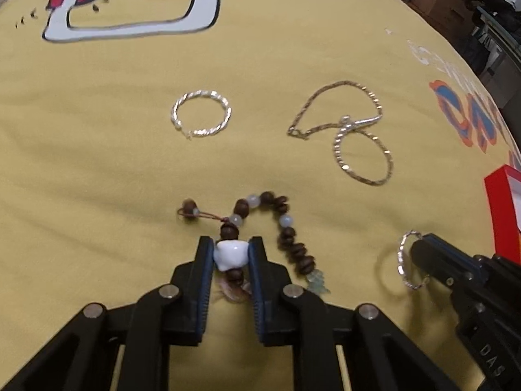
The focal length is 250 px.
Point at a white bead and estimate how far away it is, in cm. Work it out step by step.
Pixel: (231, 253)
Edges: (230, 240), (230, 269)
Size in the image = 269 - 240 = 29 px
Physical size ~ 1.3 cm
Distance = focal length * physical size / size in the image = 250 * 1.3 / 29 = 11.2 cm
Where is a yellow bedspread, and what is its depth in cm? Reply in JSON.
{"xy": [52, 171], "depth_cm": 13.8}
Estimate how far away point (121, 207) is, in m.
0.13
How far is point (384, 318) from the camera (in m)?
0.06
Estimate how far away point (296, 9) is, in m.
0.27
